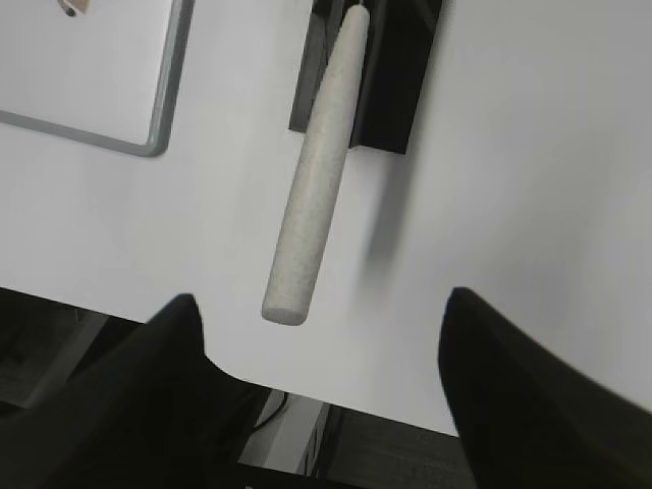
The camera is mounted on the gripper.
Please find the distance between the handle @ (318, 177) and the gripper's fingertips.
3.1 in.
